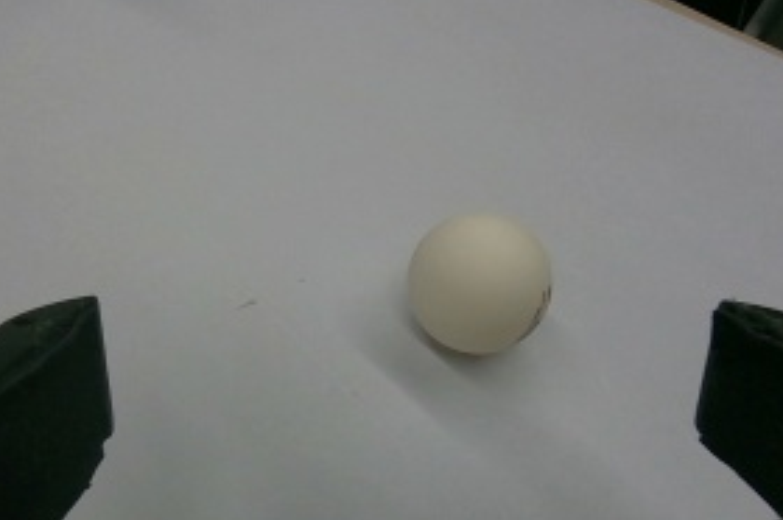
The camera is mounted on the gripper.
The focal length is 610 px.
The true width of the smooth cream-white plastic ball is 0.037 m.
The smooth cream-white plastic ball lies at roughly 0.155 m from the camera.
